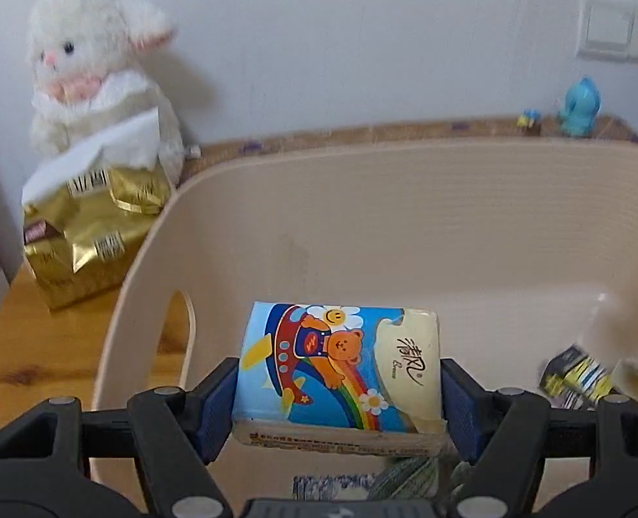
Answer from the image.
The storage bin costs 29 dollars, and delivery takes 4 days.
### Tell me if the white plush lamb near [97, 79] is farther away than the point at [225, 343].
yep

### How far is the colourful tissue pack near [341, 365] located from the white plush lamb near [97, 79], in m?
0.373 m

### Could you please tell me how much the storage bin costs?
The storage bin costs 29 dollars.

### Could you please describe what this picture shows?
A black gripper holds a small, colourful package with a cartoon bear on it over a beige plastic bin, with a white plush toy and a crumpled gold bag on the wooden surface to the left.

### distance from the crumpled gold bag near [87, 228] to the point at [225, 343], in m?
0.153 m

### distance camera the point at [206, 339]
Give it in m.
0.242 m

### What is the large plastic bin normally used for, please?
It is normally used for holding or storing things.

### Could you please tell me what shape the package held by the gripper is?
The package is roughly rectangular, like a small block.

